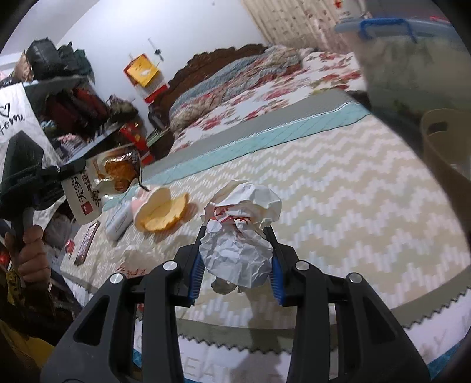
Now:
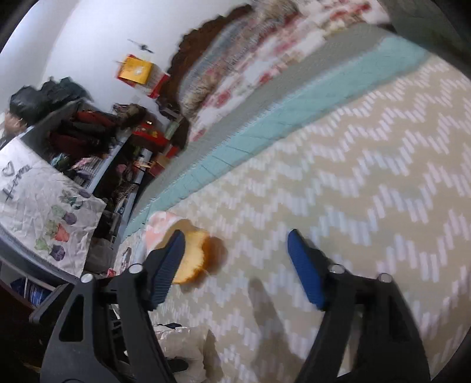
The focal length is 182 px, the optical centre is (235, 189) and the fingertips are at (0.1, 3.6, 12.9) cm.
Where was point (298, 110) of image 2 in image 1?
[267, 139]
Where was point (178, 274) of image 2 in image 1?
[159, 224]
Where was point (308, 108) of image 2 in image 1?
[274, 139]
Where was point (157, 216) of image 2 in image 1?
[141, 190]
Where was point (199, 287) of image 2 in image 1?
[173, 233]
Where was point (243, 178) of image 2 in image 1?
[219, 172]
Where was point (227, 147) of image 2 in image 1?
[210, 154]
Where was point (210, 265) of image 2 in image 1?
[185, 218]
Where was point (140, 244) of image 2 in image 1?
[121, 208]
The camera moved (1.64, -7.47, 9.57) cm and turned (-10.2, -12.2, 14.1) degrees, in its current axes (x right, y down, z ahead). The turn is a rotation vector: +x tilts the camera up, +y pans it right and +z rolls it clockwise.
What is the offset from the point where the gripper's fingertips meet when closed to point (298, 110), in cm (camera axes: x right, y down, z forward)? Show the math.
In image 1: (267, 139)
Lens distortion: too large to triangulate
Depth by eye ~ 20.0 cm
Right of the camera ~ 7.8 cm
Down from the camera ~ -9.7 cm
From the fingertips = (right, down, depth) - fingertips = (7.8, -9.7, 20.0) - (0.1, 3.6, 12.9) = (7.7, -13.3, 7.1) cm
Would the fingertips close on that exact spot? no
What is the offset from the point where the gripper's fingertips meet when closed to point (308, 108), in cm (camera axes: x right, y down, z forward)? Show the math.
In image 1: (274, 139)
Lens distortion: too large to triangulate
Depth by eye ~ 18.7 cm
Right of the camera ~ 8.7 cm
Down from the camera ~ -9.5 cm
From the fingertips = (right, down, depth) - fingertips = (8.7, -9.5, 18.7) - (0.1, 3.6, 12.9) = (8.6, -13.1, 5.8) cm
Would the fingertips close on that exact spot? no
